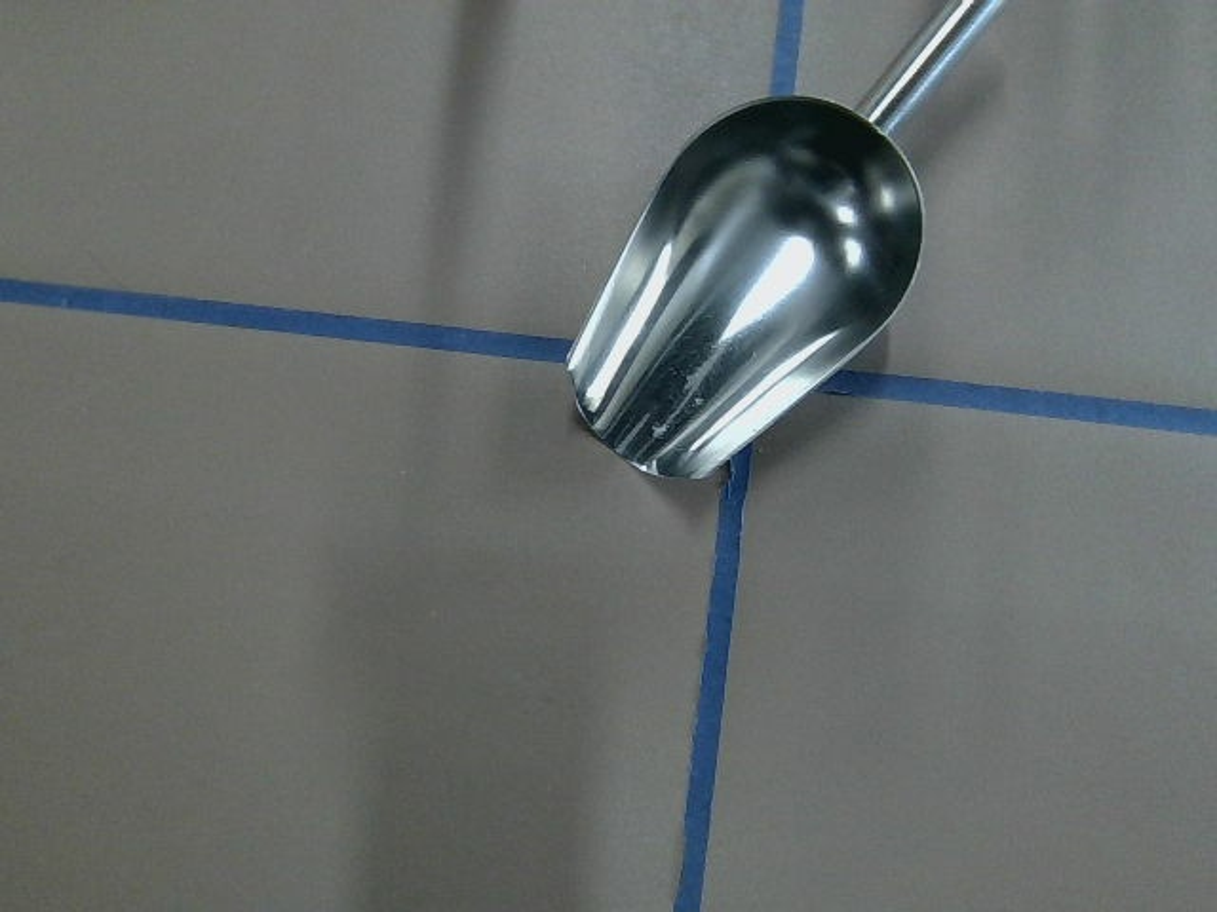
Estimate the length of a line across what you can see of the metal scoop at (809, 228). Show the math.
Real size ≈ 9.4 cm
Edges: (681, 155), (907, 284)
Size in the image = sqrt((907 - 681)^2 + (284 - 155)^2) = 260 px
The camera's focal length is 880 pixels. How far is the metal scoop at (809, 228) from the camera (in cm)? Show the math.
Depth = focal length * real size / size in the image = 880 * 9.4 / 260 = 31.8 cm
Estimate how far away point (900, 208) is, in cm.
31.1
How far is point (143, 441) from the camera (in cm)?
36.4
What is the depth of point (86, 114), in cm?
37.8
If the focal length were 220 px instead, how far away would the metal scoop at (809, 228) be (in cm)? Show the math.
Depth = focal length * real size / size in the image = 220 * 9.4 / 260 = 8.0 cm
